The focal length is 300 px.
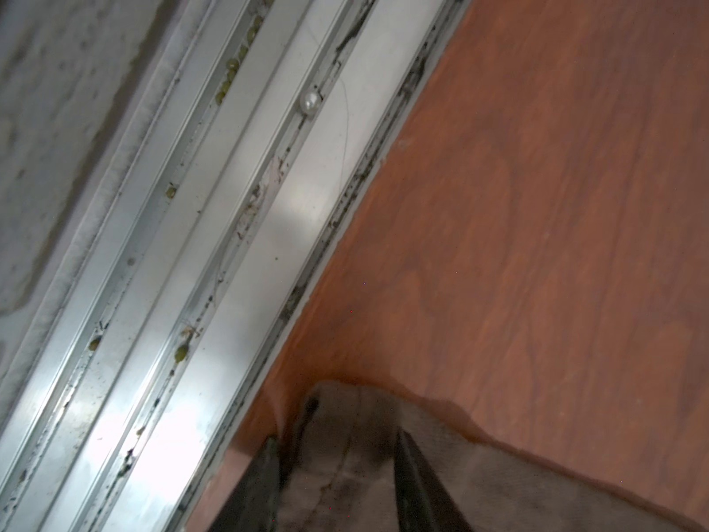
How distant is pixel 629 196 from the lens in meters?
0.113

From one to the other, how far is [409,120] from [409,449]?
92 mm

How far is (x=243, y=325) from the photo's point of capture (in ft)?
0.337

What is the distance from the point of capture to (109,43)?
0.085 m

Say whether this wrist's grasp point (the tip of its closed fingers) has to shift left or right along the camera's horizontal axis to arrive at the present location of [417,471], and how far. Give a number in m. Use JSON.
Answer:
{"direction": "right", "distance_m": 0.020}

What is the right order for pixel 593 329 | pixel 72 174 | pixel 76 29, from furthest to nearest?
pixel 593 329
pixel 72 174
pixel 76 29

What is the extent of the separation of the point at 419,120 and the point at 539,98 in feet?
0.139

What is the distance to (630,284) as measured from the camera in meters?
0.117

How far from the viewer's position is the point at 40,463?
10.5 centimetres

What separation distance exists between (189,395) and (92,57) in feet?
0.334

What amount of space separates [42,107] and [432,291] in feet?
0.398

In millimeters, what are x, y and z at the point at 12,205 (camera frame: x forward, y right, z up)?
(80, -97, 16)

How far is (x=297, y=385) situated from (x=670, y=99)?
16.1 cm

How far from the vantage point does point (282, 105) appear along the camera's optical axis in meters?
0.104

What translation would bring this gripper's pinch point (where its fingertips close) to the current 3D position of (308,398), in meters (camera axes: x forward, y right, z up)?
(-0.002, -0.010, 0.013)

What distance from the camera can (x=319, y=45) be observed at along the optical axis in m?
0.103

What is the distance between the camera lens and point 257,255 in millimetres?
103

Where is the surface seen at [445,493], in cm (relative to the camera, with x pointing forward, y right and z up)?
(6.7, 2.0, -4.8)

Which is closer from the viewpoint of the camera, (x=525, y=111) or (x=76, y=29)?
(x=76, y=29)

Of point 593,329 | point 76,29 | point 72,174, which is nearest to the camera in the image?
point 76,29

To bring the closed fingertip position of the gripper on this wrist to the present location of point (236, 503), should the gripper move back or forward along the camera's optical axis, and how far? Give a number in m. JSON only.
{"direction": "back", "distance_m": 0.031}

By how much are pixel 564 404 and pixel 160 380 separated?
151mm

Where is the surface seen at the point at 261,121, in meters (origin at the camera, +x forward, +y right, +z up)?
(0.104, -0.033, 0.047)

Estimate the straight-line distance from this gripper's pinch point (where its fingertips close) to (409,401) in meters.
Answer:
0.026

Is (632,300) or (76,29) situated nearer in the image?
(76,29)

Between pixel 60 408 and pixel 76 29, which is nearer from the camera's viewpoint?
pixel 76 29

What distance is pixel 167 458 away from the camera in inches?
4.01
